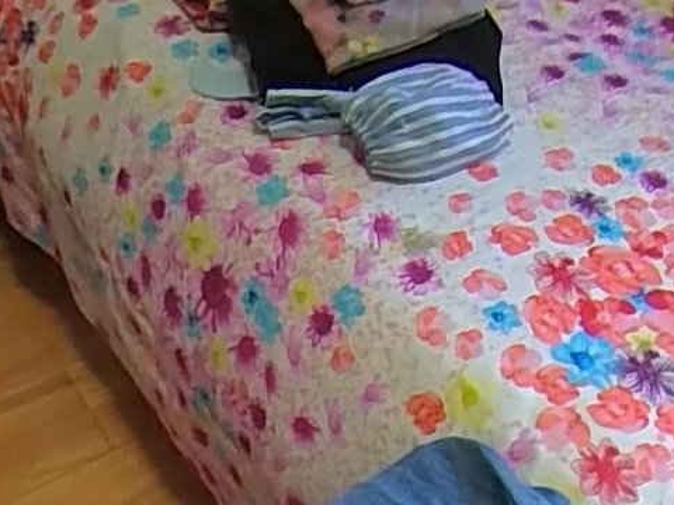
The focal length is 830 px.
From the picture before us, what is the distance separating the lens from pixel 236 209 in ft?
2.169

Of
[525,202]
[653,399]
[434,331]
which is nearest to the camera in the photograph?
[653,399]

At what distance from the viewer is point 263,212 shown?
2.114 ft

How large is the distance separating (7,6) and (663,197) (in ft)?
2.374

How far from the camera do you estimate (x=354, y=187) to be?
62.8 centimetres

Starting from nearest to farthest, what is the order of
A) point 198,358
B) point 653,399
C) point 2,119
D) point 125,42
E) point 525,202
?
point 653,399, point 525,202, point 198,358, point 125,42, point 2,119

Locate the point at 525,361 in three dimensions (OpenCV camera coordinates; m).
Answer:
(0.118, 0.068, 0.520)

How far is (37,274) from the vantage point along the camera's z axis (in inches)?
47.04

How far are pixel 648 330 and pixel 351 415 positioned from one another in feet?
0.661

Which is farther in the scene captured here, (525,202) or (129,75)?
(129,75)

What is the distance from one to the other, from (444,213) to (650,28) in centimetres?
34.6

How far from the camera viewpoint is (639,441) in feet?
1.560

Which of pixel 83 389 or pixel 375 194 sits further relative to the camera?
pixel 83 389

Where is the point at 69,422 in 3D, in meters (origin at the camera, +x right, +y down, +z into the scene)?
(-0.336, 0.215, 1.063)

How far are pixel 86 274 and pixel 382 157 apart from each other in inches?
17.38

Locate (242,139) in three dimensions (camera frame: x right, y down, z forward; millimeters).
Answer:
(-78, -93, 688)

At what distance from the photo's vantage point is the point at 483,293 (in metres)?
0.558

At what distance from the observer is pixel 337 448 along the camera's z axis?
22.40 inches

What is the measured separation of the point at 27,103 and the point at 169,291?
1.112ft

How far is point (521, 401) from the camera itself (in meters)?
0.504

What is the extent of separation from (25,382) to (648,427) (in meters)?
0.852

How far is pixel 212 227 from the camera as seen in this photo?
678 mm

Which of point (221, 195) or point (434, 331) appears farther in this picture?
point (221, 195)
